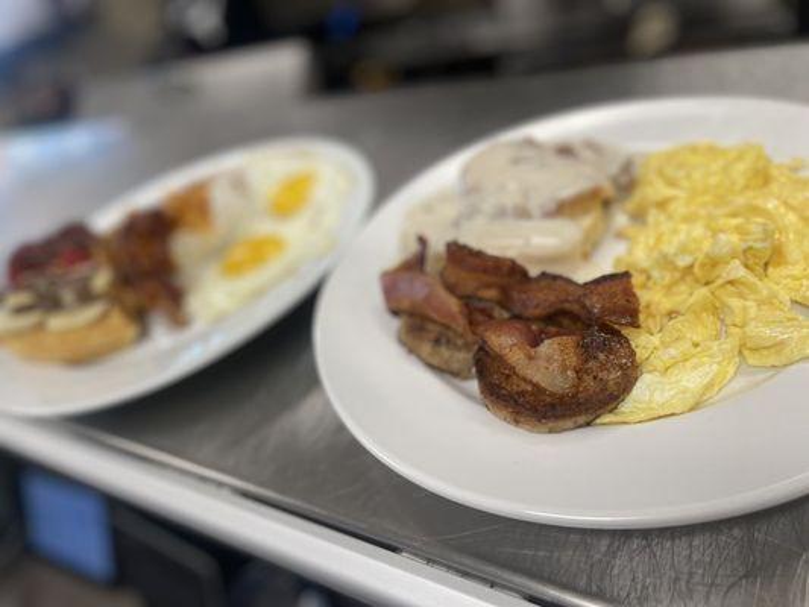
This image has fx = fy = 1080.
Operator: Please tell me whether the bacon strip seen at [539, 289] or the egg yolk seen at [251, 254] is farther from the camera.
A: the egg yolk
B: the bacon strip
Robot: A
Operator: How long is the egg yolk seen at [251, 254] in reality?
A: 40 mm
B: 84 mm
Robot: A
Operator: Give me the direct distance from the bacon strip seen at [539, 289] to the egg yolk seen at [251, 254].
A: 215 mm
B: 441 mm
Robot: A
